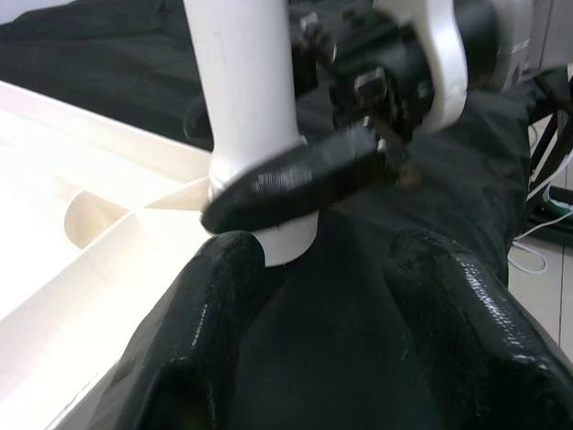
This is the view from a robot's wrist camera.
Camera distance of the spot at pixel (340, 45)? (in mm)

152 mm

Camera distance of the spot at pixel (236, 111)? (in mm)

143 mm

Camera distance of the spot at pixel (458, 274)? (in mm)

69 mm

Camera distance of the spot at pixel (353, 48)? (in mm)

149 mm

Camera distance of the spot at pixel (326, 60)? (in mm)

159 mm

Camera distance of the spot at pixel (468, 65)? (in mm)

150 mm

